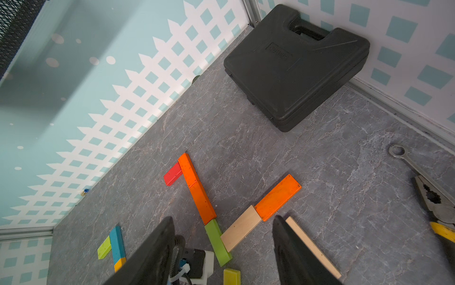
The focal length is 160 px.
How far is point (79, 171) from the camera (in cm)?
62.2
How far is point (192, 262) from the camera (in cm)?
23.0
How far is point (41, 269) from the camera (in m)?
0.65
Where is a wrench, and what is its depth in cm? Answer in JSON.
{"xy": [403, 157], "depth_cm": 23.2}
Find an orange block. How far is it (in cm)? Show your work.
Location: (278, 197)
Endpoints: (259, 215), (295, 180)
Size in pixels = √((295 - 259)² + (215 - 180)²) = 50 px
Real size ≈ 9.0 cm
Distance = focal length · real size / size in pixels = 160 · 9.0 / 50 = 28.8 cm
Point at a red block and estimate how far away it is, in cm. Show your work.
Location: (173, 174)
Endpoints: (165, 182), (180, 167)
Size in pixels = √((180 - 165)² + (182 - 167)²) = 21 px
Real size ≈ 6.1 cm
Distance = focal length · real size / size in pixels = 160 · 6.1 / 21 = 46.5 cm
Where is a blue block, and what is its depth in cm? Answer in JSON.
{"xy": [116, 240], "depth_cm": 46.0}
